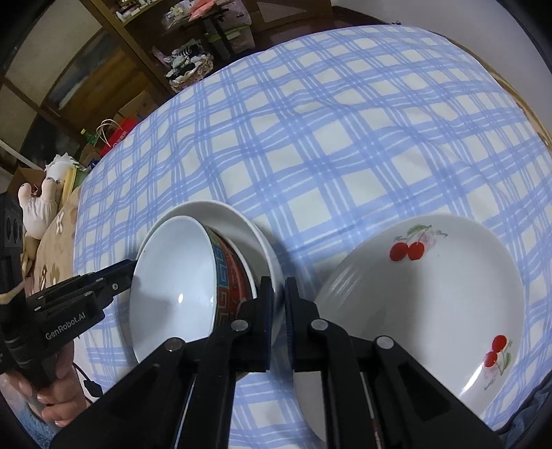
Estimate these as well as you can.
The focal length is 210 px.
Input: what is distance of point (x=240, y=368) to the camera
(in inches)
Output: 2.6 inches.
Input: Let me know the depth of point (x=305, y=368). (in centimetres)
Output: 6.6 centimetres.
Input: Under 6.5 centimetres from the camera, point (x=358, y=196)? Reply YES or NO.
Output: NO.
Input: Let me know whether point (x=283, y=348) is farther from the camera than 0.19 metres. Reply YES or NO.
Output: NO.
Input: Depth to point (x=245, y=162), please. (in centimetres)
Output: 19.8 centimetres.
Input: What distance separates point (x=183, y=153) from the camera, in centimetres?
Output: 23.9 centimetres.
